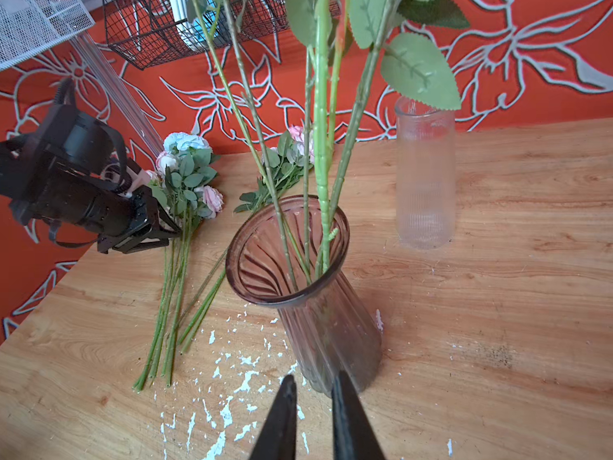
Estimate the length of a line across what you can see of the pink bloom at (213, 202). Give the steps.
Actual span ≈ 6.2 cm
Edges: (204, 186), (218, 212)
Span in the image = √((218 - 204)² + (212 - 186)²) = 30 px
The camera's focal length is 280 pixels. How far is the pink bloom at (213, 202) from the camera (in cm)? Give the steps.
Distance from the camera = focal length × actual span / span in the image = 280 × 6.2 / 30 = 57.9 cm
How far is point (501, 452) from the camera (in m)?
0.259
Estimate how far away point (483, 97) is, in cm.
54.8
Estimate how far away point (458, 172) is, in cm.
50.9
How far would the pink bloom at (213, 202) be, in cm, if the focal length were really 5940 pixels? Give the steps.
Distance from the camera = focal length × actual span / span in the image = 5940 × 6.2 / 30 = 1227.6 cm
